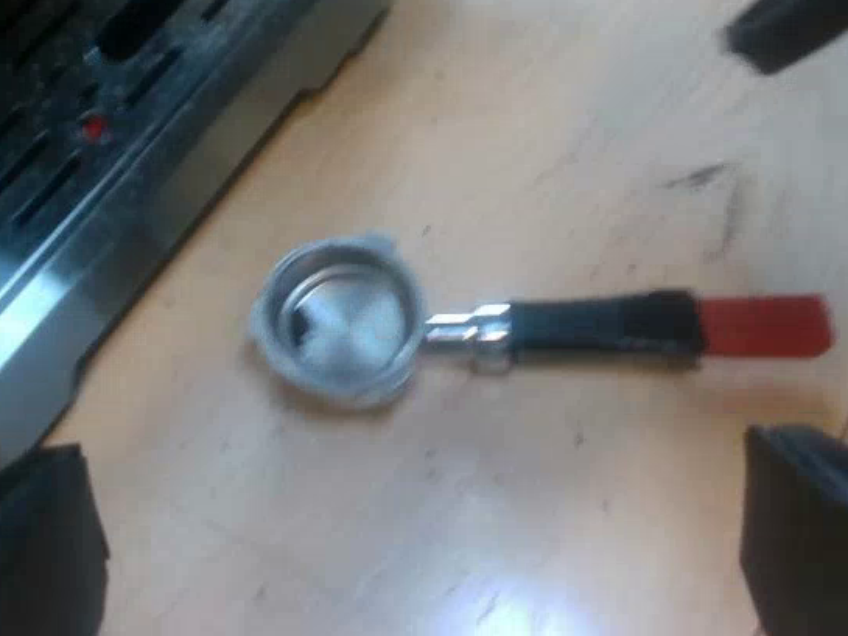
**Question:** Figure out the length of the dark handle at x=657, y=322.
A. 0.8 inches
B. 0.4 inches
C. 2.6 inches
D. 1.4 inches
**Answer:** C

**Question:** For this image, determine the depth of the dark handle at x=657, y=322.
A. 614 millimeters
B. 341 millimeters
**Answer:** B

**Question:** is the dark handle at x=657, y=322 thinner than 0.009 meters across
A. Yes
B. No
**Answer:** B

